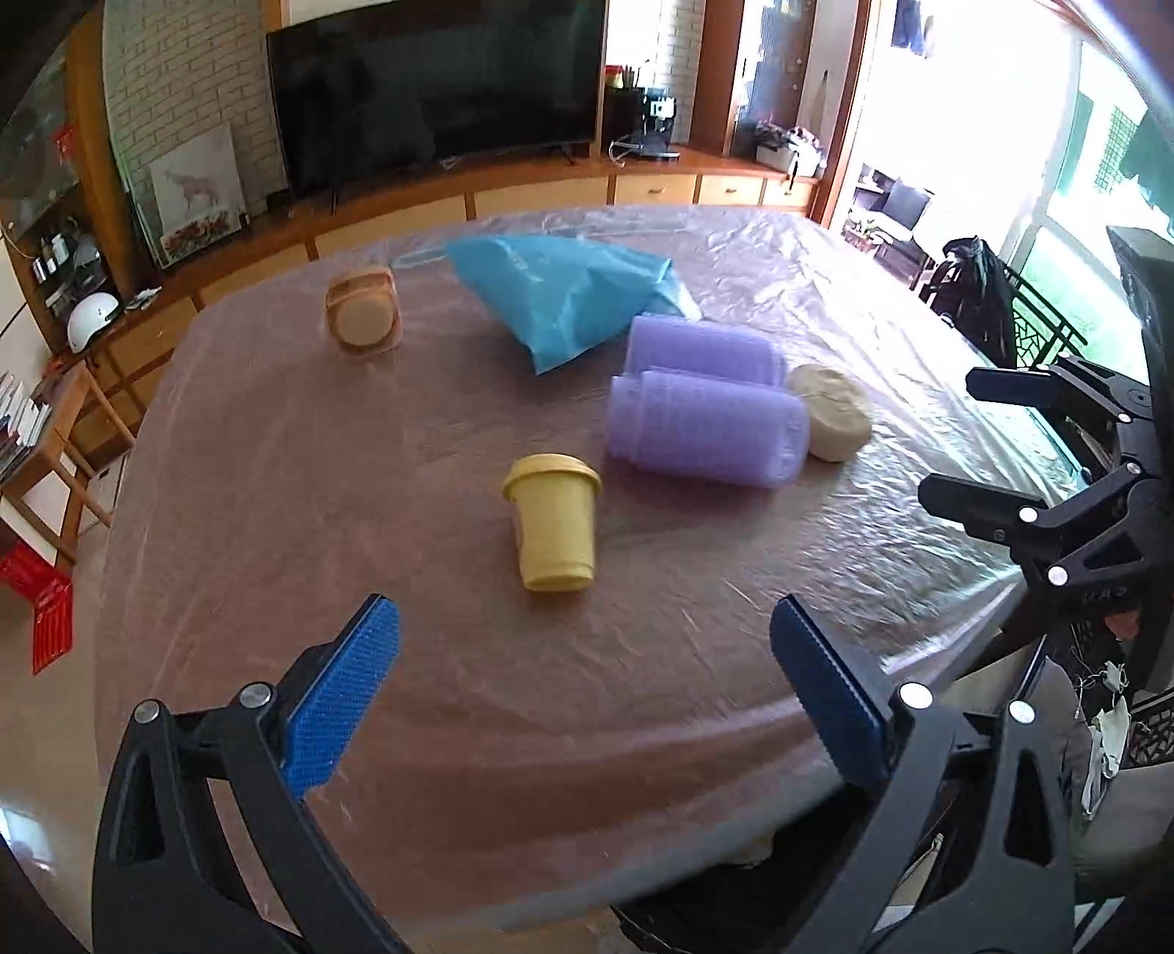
The camera is separated from the blue bag by 20 cm.
In camera coordinates, the brown round pack has a depth of 21 cm.
Based on the photo, the length of the yellow cup is estimated at 4 cm.
